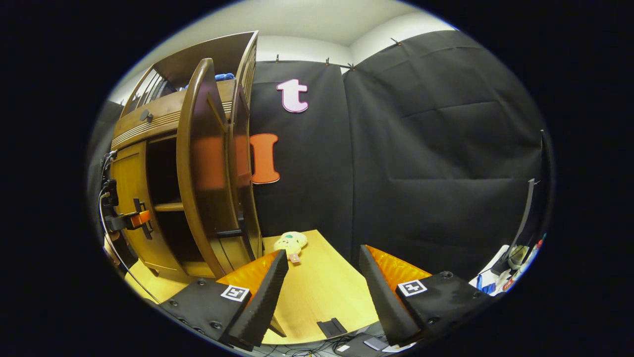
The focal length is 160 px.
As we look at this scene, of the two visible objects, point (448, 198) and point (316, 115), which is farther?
point (316, 115)

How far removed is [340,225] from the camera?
402mm

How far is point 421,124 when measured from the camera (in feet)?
0.77

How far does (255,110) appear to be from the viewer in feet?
0.95

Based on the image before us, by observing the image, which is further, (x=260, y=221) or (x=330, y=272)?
(x=260, y=221)

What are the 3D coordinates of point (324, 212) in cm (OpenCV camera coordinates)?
(1.6, 8.5, 38.4)

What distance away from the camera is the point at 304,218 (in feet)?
1.21

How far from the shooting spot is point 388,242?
31.8 cm

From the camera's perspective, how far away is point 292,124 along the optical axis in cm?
32.9

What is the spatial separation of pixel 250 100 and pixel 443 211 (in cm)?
45.6

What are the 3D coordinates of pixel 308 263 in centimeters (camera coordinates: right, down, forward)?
(-1.6, 15.1, 22.9)

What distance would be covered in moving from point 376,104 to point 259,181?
1.101 feet

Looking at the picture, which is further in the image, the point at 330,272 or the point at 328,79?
the point at 328,79

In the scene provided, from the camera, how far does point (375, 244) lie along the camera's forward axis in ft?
1.16

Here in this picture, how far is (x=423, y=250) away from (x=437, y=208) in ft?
0.34

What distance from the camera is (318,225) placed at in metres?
0.38

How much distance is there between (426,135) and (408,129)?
0.139 feet

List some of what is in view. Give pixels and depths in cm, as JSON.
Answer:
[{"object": "table", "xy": [322, 277], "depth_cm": 18.7}]
